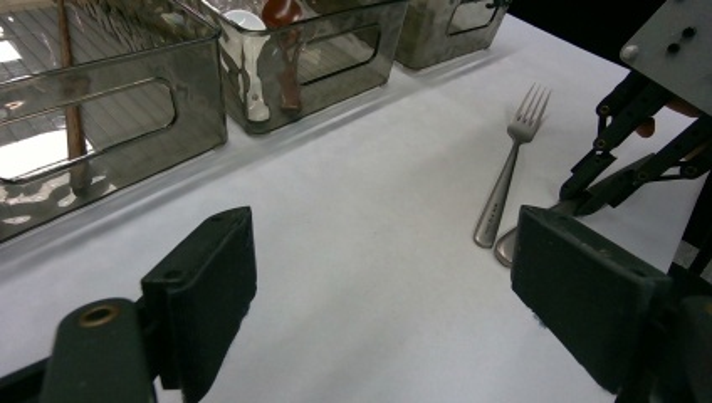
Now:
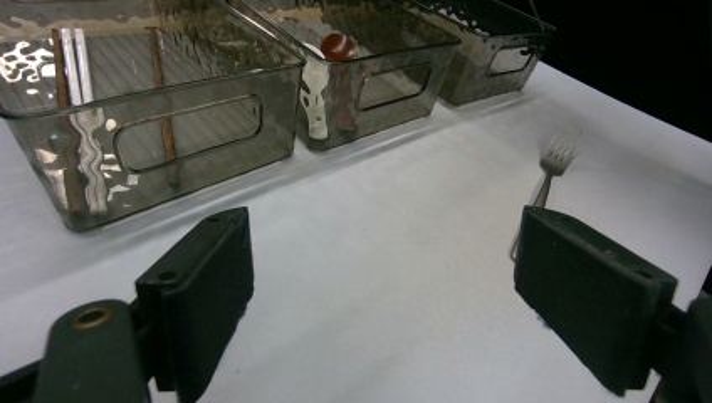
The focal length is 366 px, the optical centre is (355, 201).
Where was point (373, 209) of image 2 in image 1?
[320, 197]
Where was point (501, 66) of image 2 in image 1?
[465, 22]
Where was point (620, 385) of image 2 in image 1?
on the gripper
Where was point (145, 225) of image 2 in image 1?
[45, 242]
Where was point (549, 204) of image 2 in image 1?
[517, 175]
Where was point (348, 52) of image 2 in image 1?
[293, 17]
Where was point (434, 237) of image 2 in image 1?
[388, 225]
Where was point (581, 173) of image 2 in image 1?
[551, 138]
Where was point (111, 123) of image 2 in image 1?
out of view
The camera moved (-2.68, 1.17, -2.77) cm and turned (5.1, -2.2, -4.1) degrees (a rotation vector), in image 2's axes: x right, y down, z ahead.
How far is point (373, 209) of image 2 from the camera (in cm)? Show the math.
Match in image 1: (320, 197)
Lens distortion: small
Corrected for the turn = (320, 197) rotated by (-5.1, 2.2, 4.1) degrees = (333, 228)
Parallax in x = 333 − 373 = -40 px
Pixels from centre = 333 − 355 = -22 px
Depth = (focal length × move right − pixels from centre × move ahead) / parallax = (366 × (-2.68) − (-22) × (-2.77)) / (-40) = (-980.88 − 60.94) / (-40) = -1041.82 / (-40) = 26.0 cm
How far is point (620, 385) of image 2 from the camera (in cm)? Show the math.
Match in image 1: it moves with the camera, so can't triangulate
Estimated depth ≈ 6.9 cm
